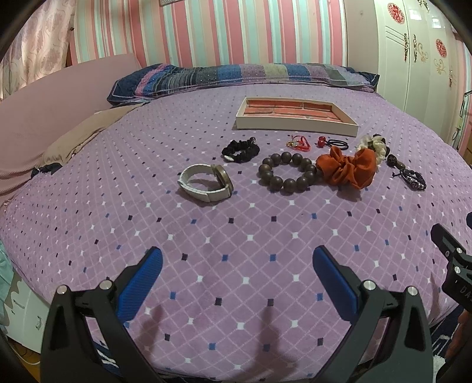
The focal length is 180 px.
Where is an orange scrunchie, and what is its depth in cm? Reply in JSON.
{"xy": [339, 169], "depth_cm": 23.7}
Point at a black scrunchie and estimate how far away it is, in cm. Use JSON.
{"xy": [248, 148], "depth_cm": 33.8}
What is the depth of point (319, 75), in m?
1.033
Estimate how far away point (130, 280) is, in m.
0.070
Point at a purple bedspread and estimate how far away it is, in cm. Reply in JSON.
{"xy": [286, 314], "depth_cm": 14.7}
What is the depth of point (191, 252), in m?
0.205
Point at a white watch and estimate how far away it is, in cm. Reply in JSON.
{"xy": [225, 192], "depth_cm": 25.0}
